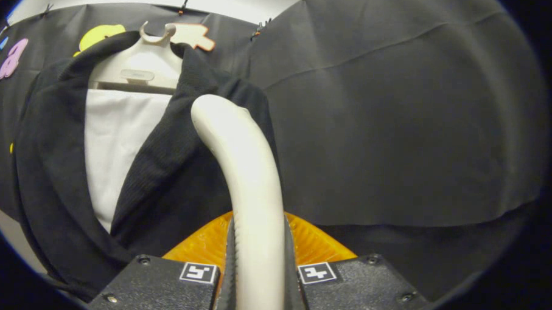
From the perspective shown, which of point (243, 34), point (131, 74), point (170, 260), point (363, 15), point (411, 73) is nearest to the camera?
point (170, 260)

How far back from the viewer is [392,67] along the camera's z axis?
10.54 inches

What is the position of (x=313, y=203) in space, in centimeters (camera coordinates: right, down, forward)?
(7.9, 11.8, 39.2)

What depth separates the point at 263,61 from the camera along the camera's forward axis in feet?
1.955

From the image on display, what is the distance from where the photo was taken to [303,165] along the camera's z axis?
1.394 ft

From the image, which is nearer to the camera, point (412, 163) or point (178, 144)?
point (178, 144)

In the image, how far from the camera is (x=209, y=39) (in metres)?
0.560

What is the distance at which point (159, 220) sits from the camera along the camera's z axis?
0.168m

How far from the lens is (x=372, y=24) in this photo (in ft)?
0.913

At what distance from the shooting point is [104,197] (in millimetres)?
137

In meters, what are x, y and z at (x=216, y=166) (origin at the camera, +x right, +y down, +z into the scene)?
(-0.066, 0.016, 0.213)

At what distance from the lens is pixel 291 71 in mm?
479

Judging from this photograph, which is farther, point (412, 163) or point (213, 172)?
point (412, 163)

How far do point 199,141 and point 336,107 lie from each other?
0.279 m

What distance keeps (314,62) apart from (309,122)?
0.171m

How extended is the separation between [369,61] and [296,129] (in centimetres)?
24.1

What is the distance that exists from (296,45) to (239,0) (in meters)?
0.589
